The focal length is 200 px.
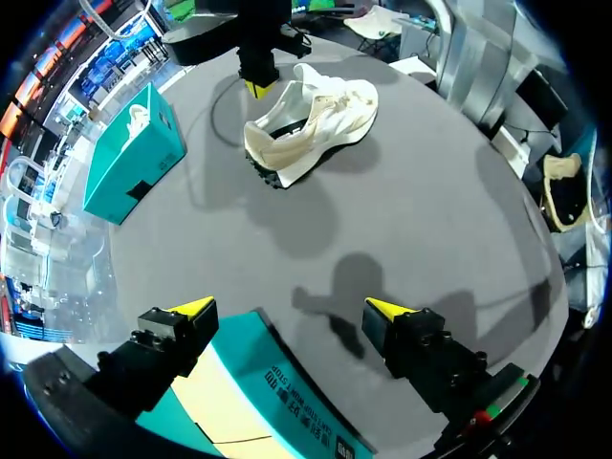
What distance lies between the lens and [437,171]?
11.56 inches

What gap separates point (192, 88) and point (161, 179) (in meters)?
0.42

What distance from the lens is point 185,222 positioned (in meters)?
0.36

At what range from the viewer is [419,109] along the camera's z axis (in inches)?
13.28

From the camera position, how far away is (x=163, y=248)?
1.167 ft

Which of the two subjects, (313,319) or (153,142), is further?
(153,142)

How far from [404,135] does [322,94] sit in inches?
7.60

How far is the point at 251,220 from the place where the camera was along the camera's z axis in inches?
13.10

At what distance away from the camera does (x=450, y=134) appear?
307 millimetres

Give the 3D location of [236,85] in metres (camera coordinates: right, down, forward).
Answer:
(-0.189, -0.430, 0.475)

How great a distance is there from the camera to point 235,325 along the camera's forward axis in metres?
0.21

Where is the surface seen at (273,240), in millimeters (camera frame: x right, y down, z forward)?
(-42, 18, 316)

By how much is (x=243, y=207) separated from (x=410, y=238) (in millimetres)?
280

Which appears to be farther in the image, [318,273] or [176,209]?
[176,209]

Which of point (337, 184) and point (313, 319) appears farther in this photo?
point (337, 184)

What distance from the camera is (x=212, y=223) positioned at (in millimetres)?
346

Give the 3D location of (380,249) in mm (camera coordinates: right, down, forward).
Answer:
(118, 30, 281)

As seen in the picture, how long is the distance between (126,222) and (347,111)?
0.60 m

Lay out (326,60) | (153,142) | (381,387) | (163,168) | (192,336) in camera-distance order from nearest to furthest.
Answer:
(192,336) → (381,387) → (153,142) → (163,168) → (326,60)

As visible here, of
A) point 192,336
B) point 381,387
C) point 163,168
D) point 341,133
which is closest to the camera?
point 192,336

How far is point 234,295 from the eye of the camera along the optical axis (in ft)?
0.99

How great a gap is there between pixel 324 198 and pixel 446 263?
22.5 cm

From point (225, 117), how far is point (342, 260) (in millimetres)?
438
